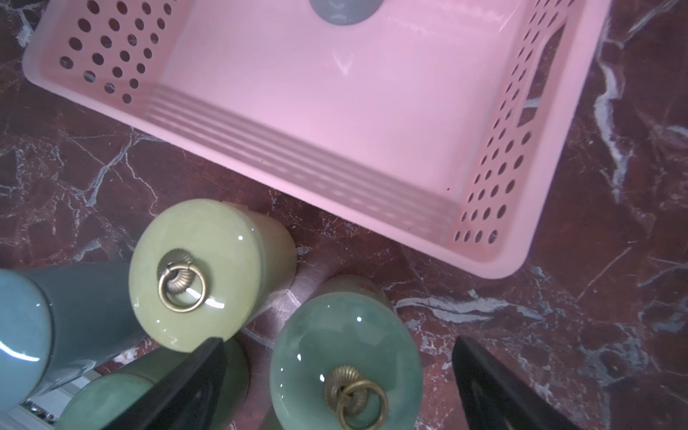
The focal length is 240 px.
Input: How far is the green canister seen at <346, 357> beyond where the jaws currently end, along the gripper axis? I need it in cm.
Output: 1.5 centimetres
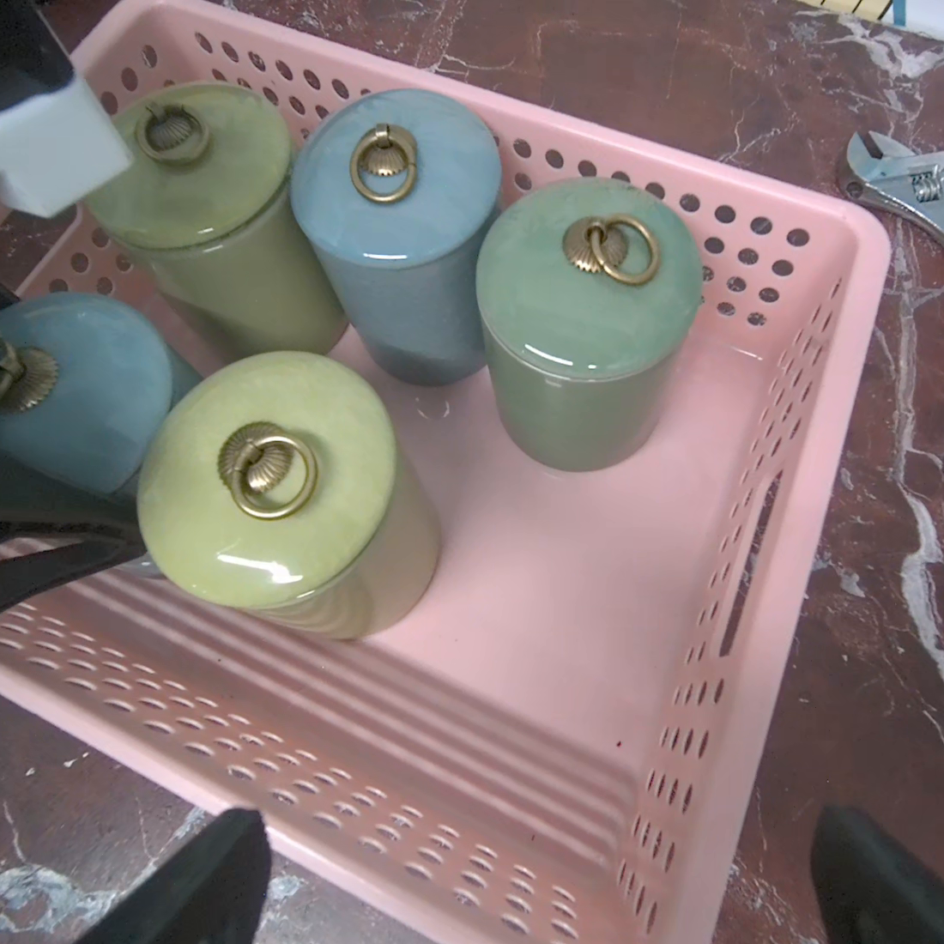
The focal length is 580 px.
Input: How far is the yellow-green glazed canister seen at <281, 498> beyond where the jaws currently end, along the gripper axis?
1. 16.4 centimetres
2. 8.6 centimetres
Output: 2
